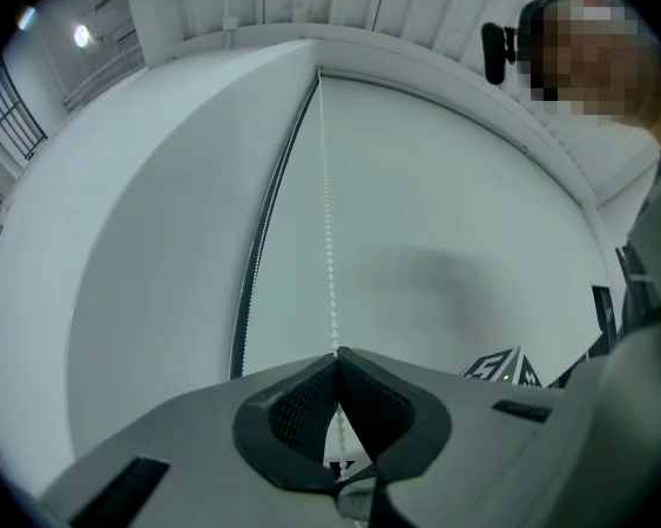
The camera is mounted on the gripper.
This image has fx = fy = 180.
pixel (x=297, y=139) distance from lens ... 40.5 cm
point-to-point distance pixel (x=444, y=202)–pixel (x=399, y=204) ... 13.2 cm
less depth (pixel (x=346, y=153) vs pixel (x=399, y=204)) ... pixel (x=399, y=204)
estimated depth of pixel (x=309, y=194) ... 32.9 cm
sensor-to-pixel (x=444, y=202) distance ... 36.7 cm
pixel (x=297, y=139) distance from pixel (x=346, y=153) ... 13.7 cm
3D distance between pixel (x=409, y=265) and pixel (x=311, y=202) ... 21.1 cm
